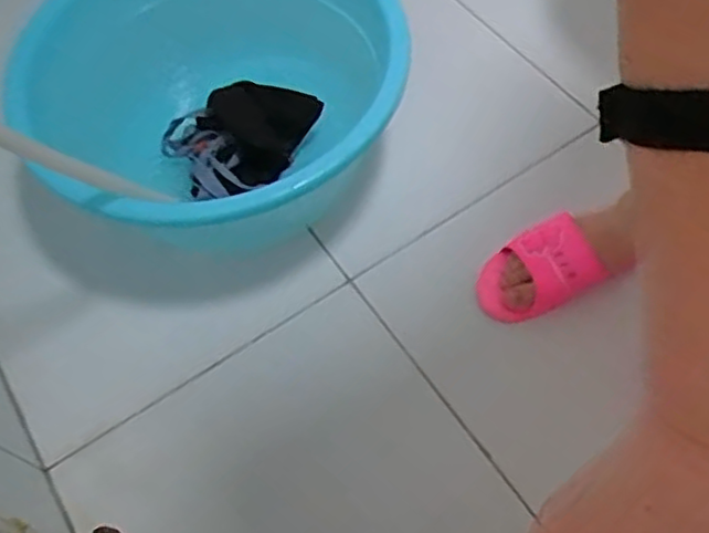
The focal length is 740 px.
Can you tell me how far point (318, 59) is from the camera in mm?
1352

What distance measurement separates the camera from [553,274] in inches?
32.44

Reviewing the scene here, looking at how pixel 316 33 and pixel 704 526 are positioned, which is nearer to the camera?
pixel 704 526

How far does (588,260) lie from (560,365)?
4.66 inches

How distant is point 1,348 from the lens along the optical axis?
0.784 metres

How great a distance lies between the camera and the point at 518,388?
2.638 ft

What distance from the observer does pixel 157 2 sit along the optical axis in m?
0.976

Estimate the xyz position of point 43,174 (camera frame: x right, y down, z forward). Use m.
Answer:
(-0.274, -0.081, 0.655)

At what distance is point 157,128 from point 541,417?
653 millimetres

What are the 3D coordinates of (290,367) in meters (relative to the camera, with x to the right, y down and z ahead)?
(-0.073, 0.117, 0.859)

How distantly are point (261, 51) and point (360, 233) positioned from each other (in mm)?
482

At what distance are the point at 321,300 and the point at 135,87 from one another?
0.393 meters

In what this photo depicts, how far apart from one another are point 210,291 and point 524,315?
1.184 feet

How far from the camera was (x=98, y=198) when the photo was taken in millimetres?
719

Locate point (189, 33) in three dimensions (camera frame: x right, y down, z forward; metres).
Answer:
(-0.237, -0.334, 1.068)

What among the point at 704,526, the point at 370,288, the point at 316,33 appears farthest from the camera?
the point at 316,33

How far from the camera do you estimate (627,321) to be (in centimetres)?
78.6

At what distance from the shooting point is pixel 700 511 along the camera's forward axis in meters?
0.290

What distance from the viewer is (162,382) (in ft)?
2.656

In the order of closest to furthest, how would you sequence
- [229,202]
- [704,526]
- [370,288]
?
[704,526]
[229,202]
[370,288]

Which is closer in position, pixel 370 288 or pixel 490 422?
pixel 490 422

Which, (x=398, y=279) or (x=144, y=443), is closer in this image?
(x=144, y=443)

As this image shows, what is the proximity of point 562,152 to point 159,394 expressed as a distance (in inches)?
22.52
